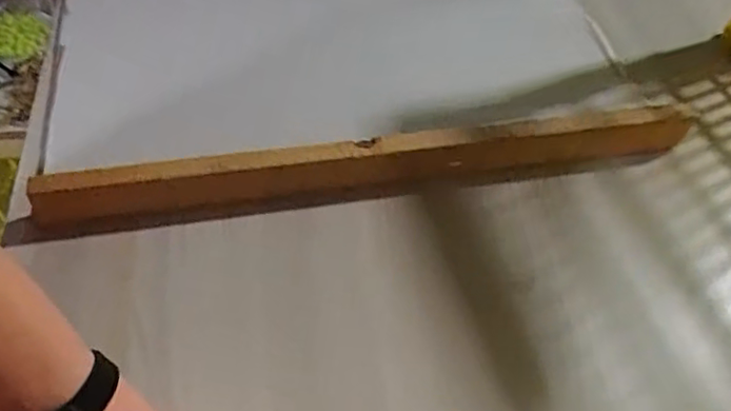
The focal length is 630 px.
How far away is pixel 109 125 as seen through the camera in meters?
1.11

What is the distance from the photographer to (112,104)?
1083 millimetres

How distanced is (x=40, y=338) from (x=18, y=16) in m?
0.92

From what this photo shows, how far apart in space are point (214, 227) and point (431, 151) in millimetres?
198

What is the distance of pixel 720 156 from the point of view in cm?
63.0

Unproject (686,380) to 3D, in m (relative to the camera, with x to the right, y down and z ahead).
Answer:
(0.246, 0.134, 0.480)

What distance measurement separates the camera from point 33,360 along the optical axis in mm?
324

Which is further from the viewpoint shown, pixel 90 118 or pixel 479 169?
pixel 90 118

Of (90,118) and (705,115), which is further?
(90,118)

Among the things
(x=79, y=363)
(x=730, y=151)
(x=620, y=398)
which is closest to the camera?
(x=79, y=363)

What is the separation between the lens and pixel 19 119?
37.73 inches

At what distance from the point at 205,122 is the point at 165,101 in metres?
0.07

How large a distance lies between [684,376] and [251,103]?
730 millimetres

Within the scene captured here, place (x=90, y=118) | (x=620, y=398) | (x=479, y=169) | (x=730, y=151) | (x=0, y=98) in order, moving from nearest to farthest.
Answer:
(x=620, y=398) → (x=479, y=169) → (x=730, y=151) → (x=0, y=98) → (x=90, y=118)

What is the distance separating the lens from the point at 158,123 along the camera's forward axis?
3.601 ft

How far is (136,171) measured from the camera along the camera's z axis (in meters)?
0.50

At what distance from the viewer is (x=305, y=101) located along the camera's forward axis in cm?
95.7

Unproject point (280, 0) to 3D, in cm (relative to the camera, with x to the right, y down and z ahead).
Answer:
(-10.7, -25.9, 79.4)

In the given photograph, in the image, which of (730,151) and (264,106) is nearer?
(730,151)

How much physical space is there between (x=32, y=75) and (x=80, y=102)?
3.97 inches

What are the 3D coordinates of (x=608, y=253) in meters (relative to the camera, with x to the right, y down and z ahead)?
(0.216, 0.043, 0.558)

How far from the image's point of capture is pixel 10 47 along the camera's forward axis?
3.374 feet

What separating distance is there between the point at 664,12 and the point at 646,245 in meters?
0.52
